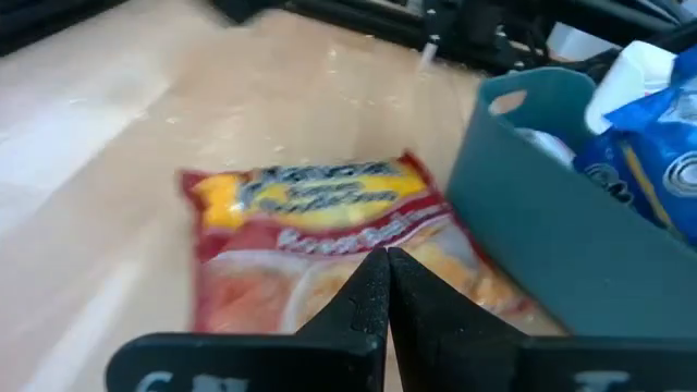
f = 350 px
1. Give me the depth of the spot at pixel [113, 17]. Tell me briefly.
Somewhere near 311 mm.
2. Give the depth of the spot at pixel [371, 281] relative to the camera. Tell me briefly.
80 mm, roughly.
3. Could you work out the distance between the teal tray seen at [555, 218] and the spot at pixel [371, 281]? Tell me briefly.
That's roughly 125 mm.
4. Between the spot at pixel [594, 305] and the spot at pixel [393, 305], which is at greater depth? Tell me briefly.
It would be the spot at pixel [594, 305].
5. Distance of the spot at pixel [366, 49] from the lens? Tell me briefly.
Looks like 401 mm.
6. Distance, the spot at pixel [393, 305] to the spot at pixel [366, 49]? Tell me briefly.
Around 371 mm, point to point.
